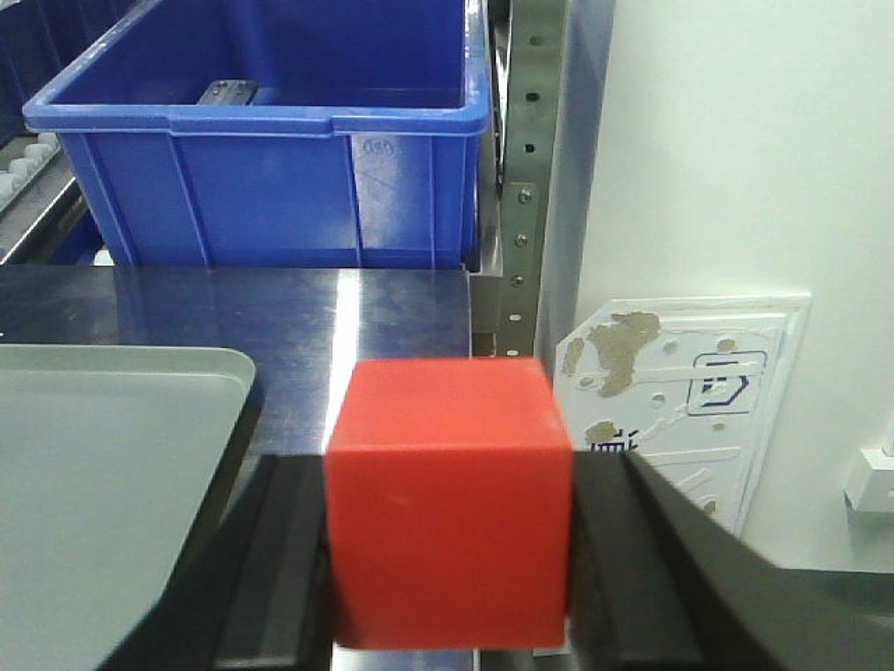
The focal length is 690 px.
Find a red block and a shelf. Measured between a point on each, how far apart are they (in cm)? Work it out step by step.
Red block: pixel (450, 462), depth ~ 9.0 cm
Shelf: pixel (527, 154), depth ~ 67.6 cm
Difference in the image plane ~ 18.9 cm
Depth difference = 67.6 - 9.0 = 58.6 cm
Total distance = sqrt(difference in the image plane**2 + depth difference**2) = sqrt(18.9**2 + 58.6**2) = 61.6 cm
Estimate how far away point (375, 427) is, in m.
0.094
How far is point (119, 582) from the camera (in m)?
0.326
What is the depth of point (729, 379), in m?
0.909
